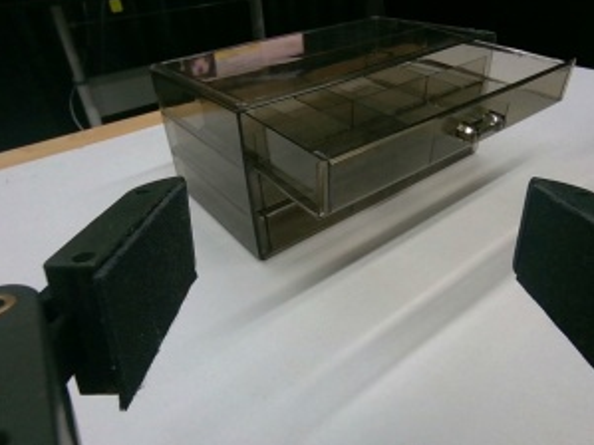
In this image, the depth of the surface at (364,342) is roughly 22.6 centimeters.
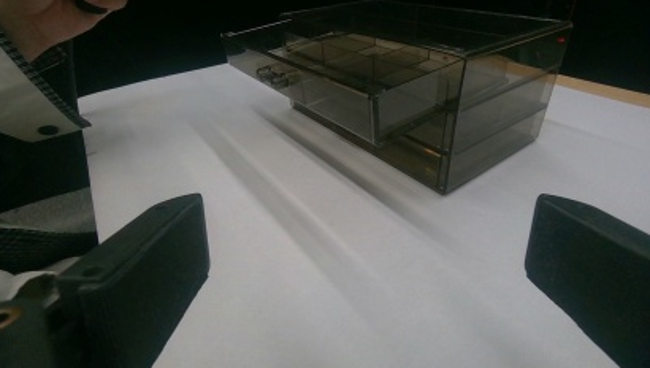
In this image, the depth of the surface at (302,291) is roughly 20.0 centimeters.
